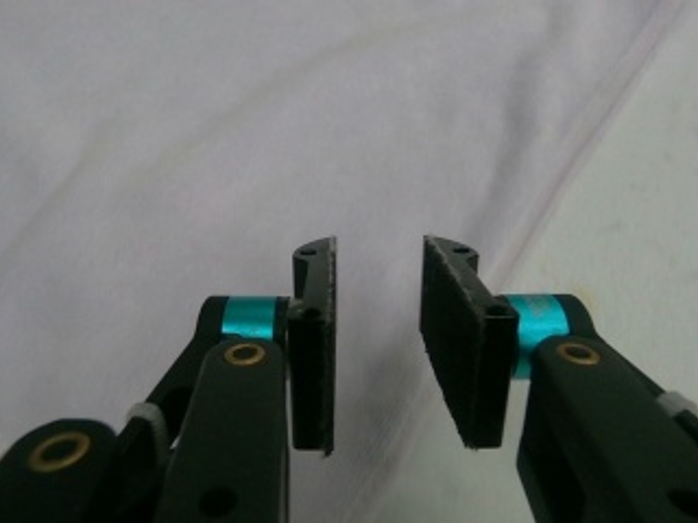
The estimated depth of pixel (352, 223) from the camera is 164mm.
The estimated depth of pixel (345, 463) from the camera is 121mm.
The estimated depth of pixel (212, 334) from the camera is 78mm.
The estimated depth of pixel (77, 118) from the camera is 196mm.
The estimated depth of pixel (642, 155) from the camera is 180mm.
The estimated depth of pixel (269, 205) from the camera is 168mm.
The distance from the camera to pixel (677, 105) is 195mm.
